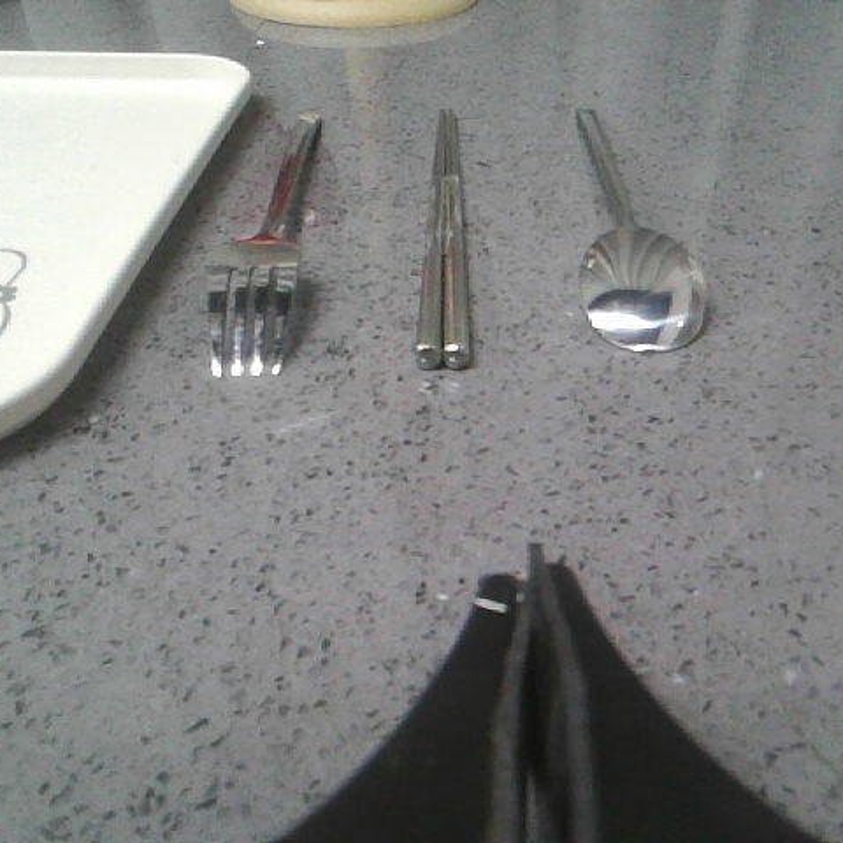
1. gripper pushed 31 cm where it points... still short of the fork seen at (253,273)? Yes or no?
No.
2. How far should the hand move laterally to line up with the fork seen at (253,273), in cm? No need to be exact.
Left 8 cm.
3. by how far is the fork seen at (253,273) above or below the gripper axis in the wrist cam image
(Unit: cm) No need to be exact.
Up 2 cm.
